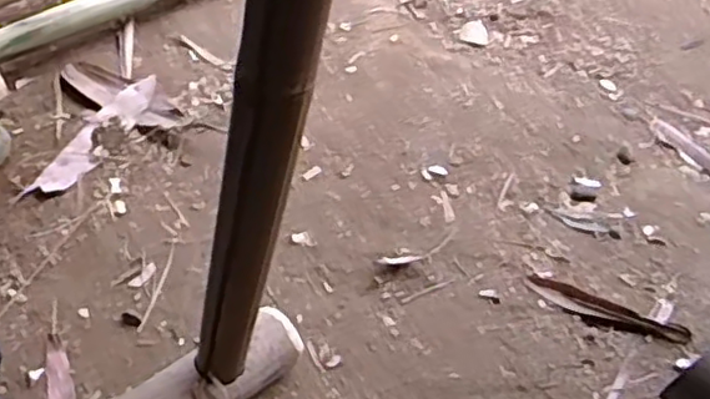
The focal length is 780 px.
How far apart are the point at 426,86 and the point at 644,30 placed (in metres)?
0.41

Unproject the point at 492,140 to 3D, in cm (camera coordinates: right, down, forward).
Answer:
(18.5, -8.3, 112.1)

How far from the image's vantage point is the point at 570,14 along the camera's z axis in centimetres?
135.5

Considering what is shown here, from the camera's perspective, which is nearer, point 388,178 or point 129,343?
point 129,343

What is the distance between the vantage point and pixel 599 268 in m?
0.99

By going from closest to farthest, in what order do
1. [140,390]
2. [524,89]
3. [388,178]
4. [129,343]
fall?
[140,390] → [129,343] → [388,178] → [524,89]

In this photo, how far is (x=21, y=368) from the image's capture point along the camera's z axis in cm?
82.3

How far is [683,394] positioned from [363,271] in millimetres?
415

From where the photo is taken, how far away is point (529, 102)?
1.19 m

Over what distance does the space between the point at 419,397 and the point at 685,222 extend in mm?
447

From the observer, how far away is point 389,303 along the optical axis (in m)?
0.93

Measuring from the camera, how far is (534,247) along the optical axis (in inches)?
39.76

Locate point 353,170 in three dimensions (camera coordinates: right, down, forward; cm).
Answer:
(-0.6, -4.0, 107.1)

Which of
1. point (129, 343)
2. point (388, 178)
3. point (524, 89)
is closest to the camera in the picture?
point (129, 343)

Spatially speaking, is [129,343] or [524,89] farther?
[524,89]

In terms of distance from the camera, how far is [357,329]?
2.985ft

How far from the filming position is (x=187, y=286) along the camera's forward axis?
921 millimetres

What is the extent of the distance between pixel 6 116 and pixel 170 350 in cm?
45.9

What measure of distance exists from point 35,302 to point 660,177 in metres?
0.84

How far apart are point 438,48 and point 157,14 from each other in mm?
460

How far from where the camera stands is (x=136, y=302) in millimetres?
898

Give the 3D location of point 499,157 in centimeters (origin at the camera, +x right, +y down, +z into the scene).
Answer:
(19.0, -5.7, 109.7)
